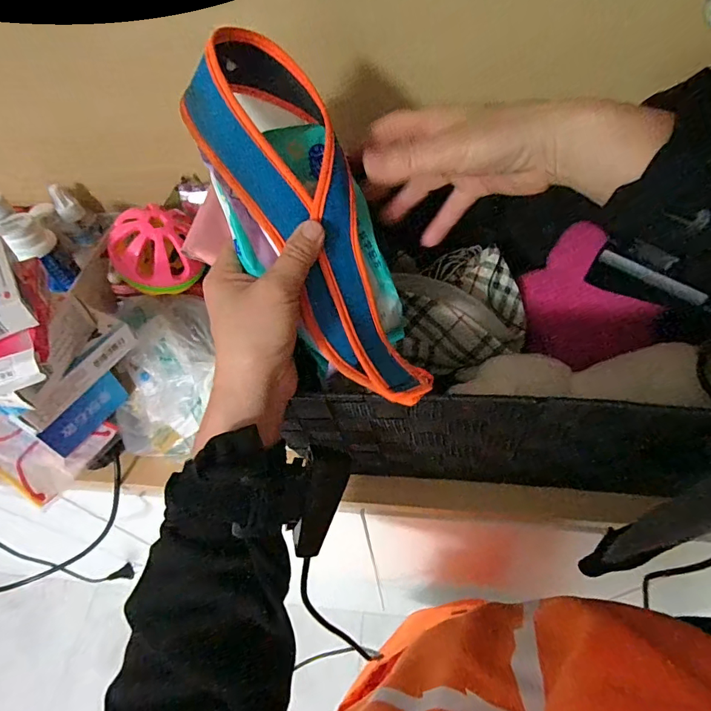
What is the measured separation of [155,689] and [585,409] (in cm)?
29.4

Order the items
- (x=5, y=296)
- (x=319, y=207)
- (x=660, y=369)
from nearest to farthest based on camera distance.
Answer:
(x=319, y=207) → (x=5, y=296) → (x=660, y=369)

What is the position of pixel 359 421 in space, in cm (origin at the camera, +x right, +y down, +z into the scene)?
(0.3, 5.1, 34.3)

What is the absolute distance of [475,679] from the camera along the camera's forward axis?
9.58 inches

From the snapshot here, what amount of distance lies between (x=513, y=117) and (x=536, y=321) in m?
0.249

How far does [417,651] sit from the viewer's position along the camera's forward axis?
295 millimetres

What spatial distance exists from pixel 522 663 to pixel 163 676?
194mm

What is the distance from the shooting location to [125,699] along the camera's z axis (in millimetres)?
229

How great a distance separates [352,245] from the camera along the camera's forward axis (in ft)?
1.060

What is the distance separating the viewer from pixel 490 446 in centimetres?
36.0

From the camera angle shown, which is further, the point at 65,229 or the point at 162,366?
the point at 65,229

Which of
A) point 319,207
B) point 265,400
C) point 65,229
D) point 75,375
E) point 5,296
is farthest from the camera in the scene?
point 65,229

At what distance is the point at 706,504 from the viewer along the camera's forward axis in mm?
315

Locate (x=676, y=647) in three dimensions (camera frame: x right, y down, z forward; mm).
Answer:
(164, 149, 226)

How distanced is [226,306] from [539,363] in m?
0.322

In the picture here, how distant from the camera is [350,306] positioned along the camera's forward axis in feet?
1.043

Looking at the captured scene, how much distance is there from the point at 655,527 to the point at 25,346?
0.508 meters

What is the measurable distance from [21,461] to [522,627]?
18.47 inches

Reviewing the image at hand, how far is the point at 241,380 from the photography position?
26.0cm

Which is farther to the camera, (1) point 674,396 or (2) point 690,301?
(1) point 674,396

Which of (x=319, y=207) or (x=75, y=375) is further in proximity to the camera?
(x=75, y=375)

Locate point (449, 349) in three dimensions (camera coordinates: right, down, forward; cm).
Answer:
(10.3, -0.7, 48.7)

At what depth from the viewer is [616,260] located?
295 mm
